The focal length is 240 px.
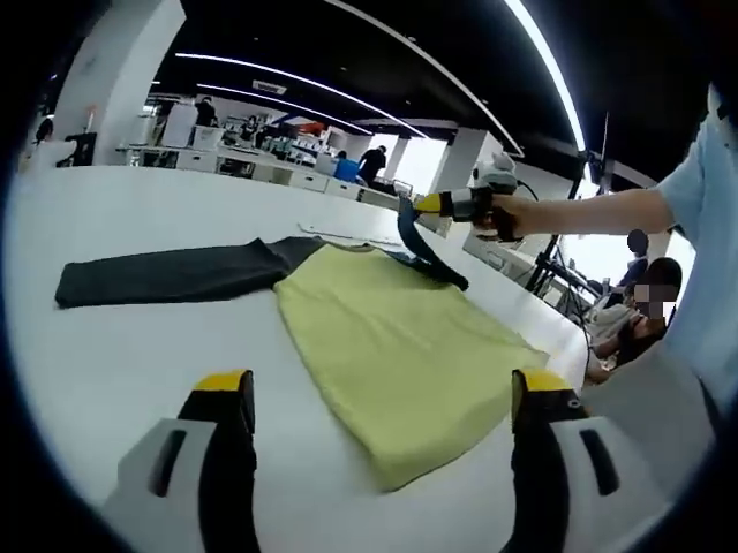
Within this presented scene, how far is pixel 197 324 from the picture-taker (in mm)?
171

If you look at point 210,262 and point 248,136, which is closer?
point 210,262

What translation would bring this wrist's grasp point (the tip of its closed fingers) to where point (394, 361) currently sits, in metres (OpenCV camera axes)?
(0.017, 0.040, 0.105)

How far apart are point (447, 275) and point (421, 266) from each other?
0.196ft

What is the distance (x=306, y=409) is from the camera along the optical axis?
149 mm

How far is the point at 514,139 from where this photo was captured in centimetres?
364.6

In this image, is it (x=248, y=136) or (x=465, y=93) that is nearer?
(x=465, y=93)

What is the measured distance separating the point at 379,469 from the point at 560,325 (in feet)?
2.237

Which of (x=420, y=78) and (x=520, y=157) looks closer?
(x=420, y=78)

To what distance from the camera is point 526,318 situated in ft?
1.628

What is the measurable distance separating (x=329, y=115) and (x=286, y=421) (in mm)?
7022

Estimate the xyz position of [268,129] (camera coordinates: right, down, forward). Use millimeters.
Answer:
(-2627, -3292, 4535)

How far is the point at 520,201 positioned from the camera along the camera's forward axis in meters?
0.344

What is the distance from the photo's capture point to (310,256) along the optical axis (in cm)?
38.5

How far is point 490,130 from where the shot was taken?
3733mm

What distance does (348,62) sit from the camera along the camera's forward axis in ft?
9.366

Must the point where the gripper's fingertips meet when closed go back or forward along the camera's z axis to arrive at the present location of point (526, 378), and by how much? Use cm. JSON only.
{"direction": "back", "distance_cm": 3.5}

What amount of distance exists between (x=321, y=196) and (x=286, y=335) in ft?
2.938

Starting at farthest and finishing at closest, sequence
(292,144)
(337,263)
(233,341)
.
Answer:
(292,144)
(337,263)
(233,341)

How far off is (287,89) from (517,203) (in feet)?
21.048

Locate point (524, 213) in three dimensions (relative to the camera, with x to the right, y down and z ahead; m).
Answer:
(0.236, -0.093, 0.342)

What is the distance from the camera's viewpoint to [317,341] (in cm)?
21.8

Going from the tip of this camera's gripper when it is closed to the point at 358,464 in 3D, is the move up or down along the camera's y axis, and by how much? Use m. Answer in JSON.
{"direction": "down", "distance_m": 0.077}

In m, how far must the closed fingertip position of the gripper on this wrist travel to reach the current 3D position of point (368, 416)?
0.070

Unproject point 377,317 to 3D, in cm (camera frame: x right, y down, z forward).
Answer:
(-0.4, 5.7, 29.3)

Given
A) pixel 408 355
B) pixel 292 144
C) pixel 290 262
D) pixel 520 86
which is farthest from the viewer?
pixel 292 144

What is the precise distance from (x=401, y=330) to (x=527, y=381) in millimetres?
203
